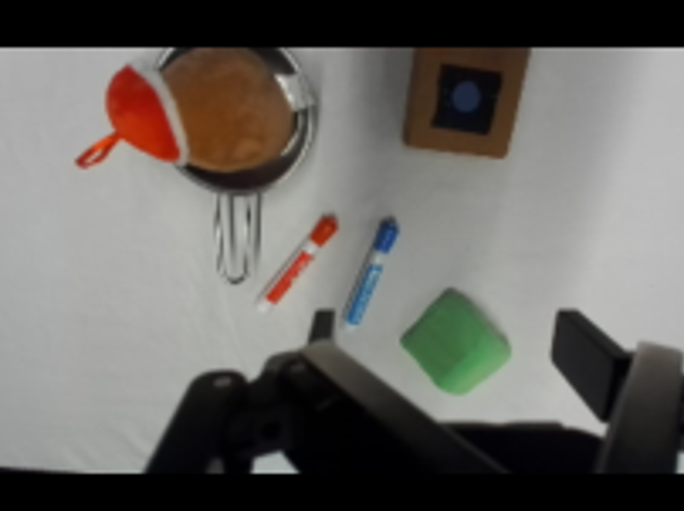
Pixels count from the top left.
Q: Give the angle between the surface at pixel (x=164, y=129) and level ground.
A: 7°
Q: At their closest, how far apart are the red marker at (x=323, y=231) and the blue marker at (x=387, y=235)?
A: 3.7 cm
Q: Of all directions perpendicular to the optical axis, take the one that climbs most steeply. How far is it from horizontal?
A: 18°
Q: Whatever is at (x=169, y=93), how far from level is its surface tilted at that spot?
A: 27°
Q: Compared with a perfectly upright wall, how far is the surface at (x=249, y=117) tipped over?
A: 55°
